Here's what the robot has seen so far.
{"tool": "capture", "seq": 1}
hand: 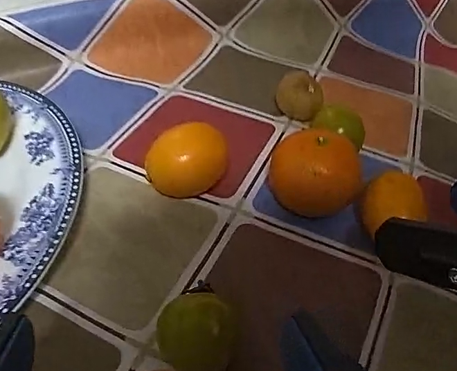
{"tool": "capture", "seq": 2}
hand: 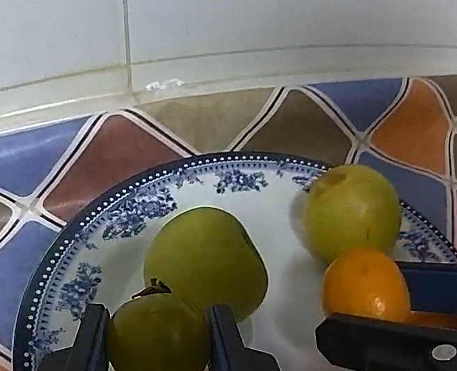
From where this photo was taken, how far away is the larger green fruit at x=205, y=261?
About 15.1 cm from the camera.
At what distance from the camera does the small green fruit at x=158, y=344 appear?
It's roughly 9.6 cm from the lens.
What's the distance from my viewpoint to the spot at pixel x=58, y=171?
The camera is 20.9 cm from the spot at pixel x=58, y=171.
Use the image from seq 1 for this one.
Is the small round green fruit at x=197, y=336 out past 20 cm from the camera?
Nope.
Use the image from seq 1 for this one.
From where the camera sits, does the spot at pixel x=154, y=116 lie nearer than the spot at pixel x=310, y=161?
Nope.
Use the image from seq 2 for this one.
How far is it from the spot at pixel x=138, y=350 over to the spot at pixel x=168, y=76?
Approximately 18.2 cm.
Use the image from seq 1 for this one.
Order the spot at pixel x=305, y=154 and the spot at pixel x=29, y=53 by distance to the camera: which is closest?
That would be the spot at pixel x=305, y=154.
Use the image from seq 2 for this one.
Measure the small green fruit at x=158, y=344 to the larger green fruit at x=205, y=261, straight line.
Roughly 5.7 cm.
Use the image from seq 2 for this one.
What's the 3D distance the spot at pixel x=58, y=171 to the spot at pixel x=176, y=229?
roughly 8.8 cm
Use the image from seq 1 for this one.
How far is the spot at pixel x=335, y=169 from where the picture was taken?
I'd say 17.6 cm.
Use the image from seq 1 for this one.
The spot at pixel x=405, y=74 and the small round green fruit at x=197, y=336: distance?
It's about 27.3 cm.
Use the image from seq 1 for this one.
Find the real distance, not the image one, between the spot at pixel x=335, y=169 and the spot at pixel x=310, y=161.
My estimate is 1.2 cm.
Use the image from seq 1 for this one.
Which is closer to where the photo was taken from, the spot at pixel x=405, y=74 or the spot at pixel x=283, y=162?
Should be the spot at pixel x=283, y=162.
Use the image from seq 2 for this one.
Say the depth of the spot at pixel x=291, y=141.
It's 26.2 cm away.
